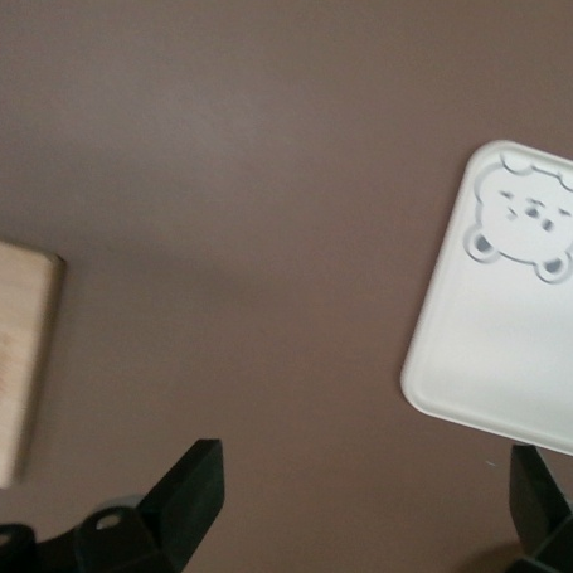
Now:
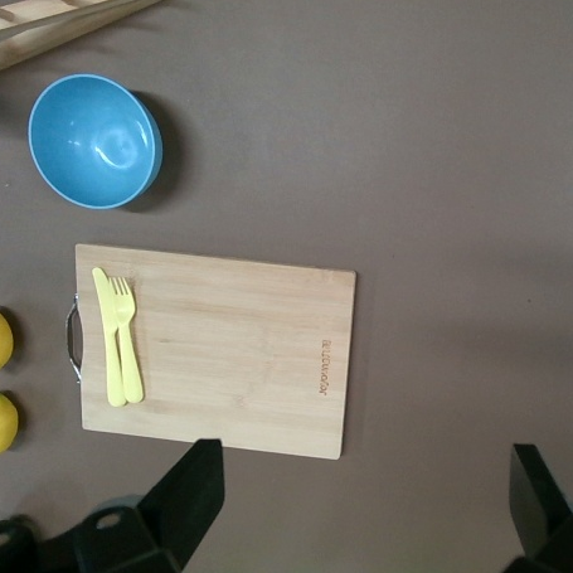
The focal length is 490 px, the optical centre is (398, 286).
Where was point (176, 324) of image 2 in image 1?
out of view
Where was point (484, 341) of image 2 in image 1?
[203, 372]
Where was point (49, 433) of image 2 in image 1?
out of view
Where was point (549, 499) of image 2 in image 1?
on the gripper
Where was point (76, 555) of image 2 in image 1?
on the gripper
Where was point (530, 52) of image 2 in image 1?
[296, 39]
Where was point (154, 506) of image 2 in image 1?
on the gripper
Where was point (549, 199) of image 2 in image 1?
[299, 215]
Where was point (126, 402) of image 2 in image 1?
out of view
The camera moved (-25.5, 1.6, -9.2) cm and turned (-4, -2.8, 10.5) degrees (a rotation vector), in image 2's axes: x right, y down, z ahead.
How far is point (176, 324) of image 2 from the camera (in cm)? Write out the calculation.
Match in image 1: out of view, so can't triangulate
Depth by eye ≈ 57.9 cm
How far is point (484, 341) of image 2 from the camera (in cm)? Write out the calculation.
Match in image 1: (203, 372)
Lens distortion: small
Corrected for the turn = (203, 372) rotated by (4, 2.8, -10.5) degrees = (247, 367)
Parallax in x = 247 − 484 = -237 px
Pixels from centre = 247 − 398 = -151 px
Depth = (focal length × move right − pixels from centre × move ahead) ÷ parallax = (490 × (-25.5) − (-151) × (-9.2)) ÷ (-237) = (-12495 − 1389.2) ÷ (-237) = -13884.2 ÷ (-237) = 58.6 cm
